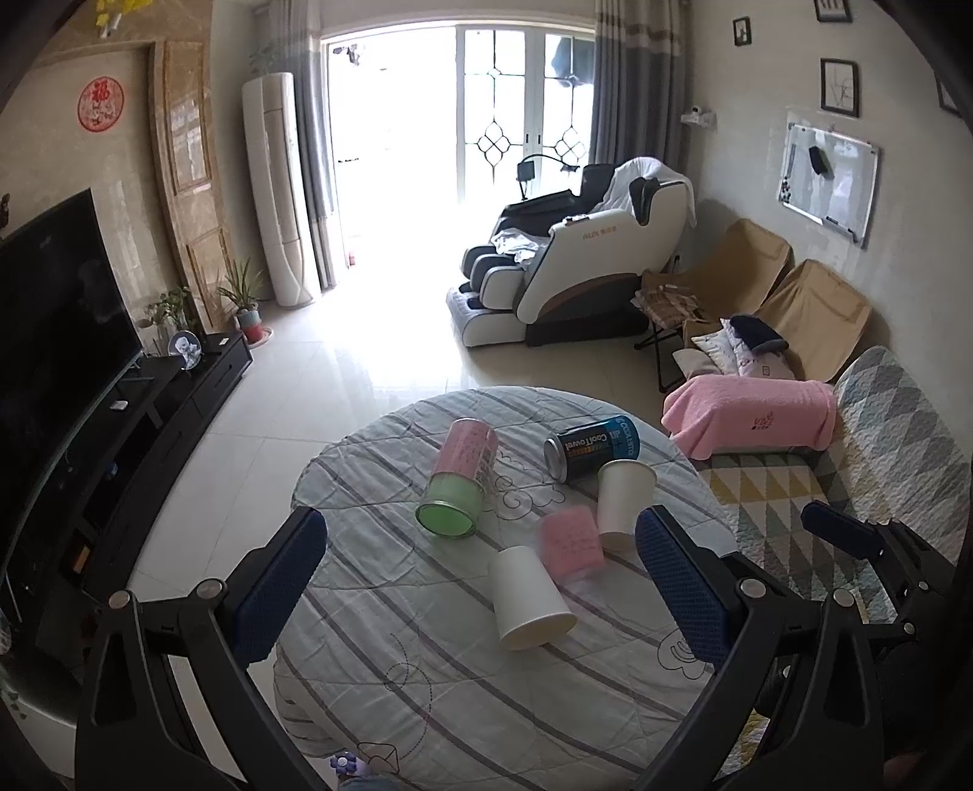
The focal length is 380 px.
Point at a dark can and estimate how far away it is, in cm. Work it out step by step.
Position in the image: (579, 451)
Opposite edges: (584, 425), (598, 469)
Size in the image = sqrt((598 - 584)^2 + (469 - 425)^2) = 46 px
Actual size ≈ 5.5 cm
Distance from the camera = focal length * actual size / size in the image = 380 * 5.5 / 46 = 45.4 cm
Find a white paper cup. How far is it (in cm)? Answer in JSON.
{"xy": [532, 613], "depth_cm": 26.5}
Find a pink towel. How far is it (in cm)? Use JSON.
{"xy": [714, 413], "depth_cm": 78.3}
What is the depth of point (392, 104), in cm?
210.1
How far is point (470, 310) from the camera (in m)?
1.86
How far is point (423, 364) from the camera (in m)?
1.81
